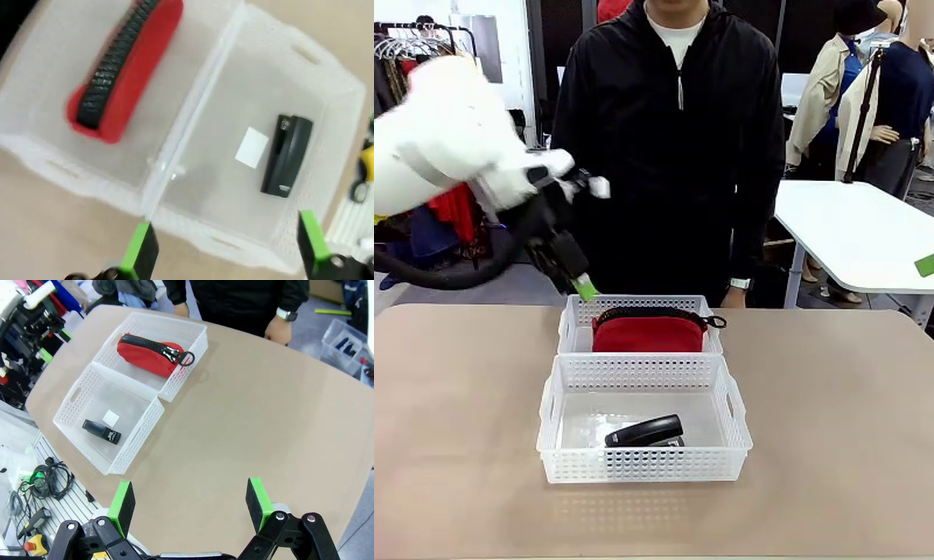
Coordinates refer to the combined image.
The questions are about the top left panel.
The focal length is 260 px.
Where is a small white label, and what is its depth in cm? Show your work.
Location: (252, 146)
Endpoints: (244, 164), (260, 132)
Span in pixels = √((260 − 244)² + (164 − 132)²) = 36 px
Physical span ≈ 5.2 cm
Distance = focal length × physical span / span in pixels = 260 × 5.2 / 36 = 37.6 cm
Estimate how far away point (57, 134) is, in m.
0.31
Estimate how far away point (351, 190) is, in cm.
56.5
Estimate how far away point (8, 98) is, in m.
0.24
